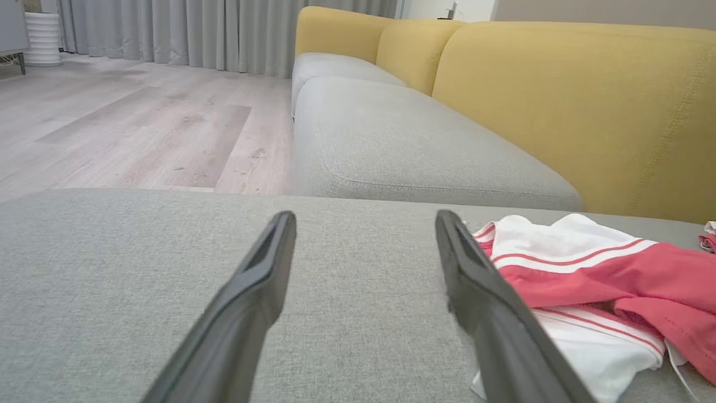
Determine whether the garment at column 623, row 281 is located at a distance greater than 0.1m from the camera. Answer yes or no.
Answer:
yes
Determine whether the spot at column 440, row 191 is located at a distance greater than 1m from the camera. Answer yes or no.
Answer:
no
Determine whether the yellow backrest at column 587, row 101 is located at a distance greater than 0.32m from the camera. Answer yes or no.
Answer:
yes
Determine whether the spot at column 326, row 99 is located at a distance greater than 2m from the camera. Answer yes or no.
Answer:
no
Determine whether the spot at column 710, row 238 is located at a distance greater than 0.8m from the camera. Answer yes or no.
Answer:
no
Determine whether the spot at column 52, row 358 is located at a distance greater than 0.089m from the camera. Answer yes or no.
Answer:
yes
